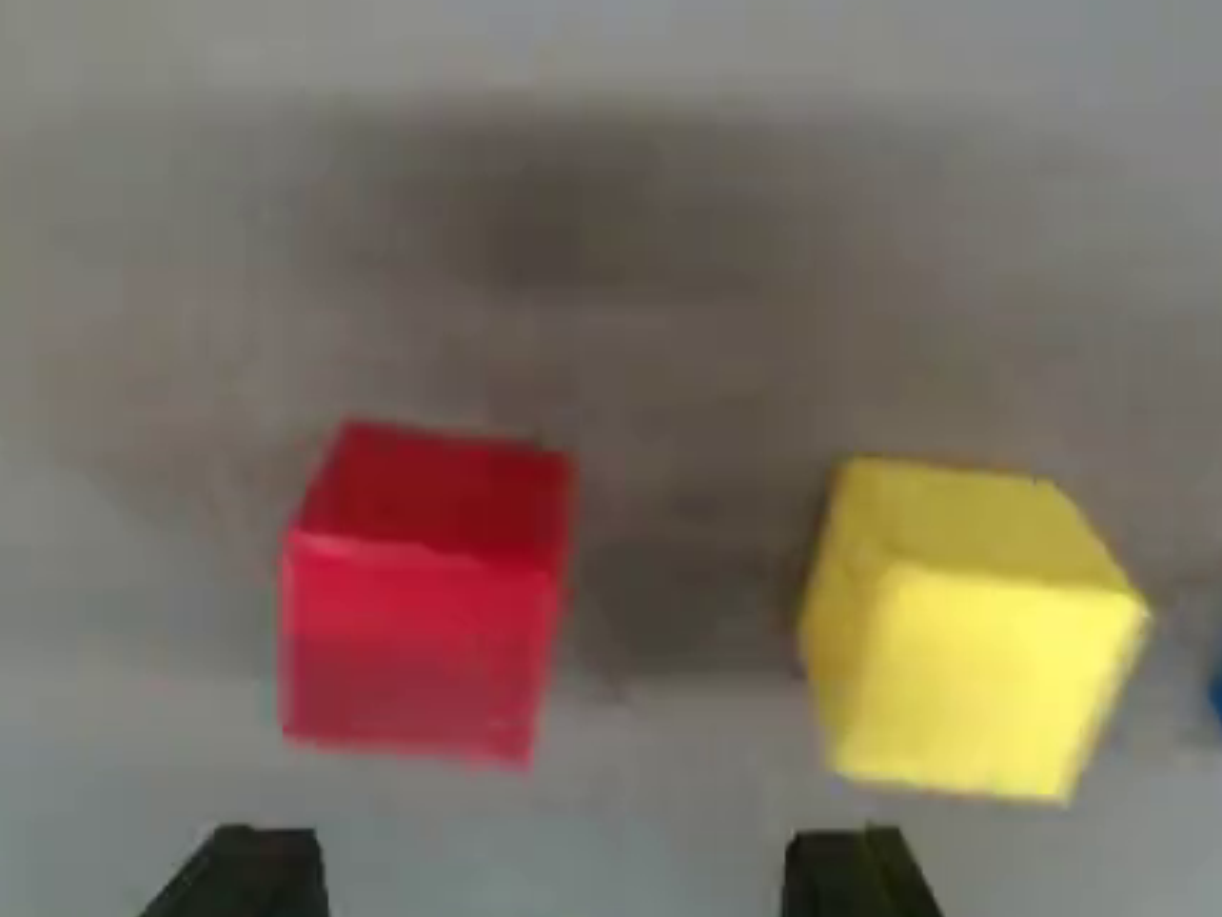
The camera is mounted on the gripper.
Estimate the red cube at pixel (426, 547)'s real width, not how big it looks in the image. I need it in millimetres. about 48 millimetres
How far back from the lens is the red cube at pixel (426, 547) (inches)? about 7.5 inches
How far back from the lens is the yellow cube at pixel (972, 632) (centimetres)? about 20.5 centimetres
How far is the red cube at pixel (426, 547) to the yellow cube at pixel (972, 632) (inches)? about 4.0 inches
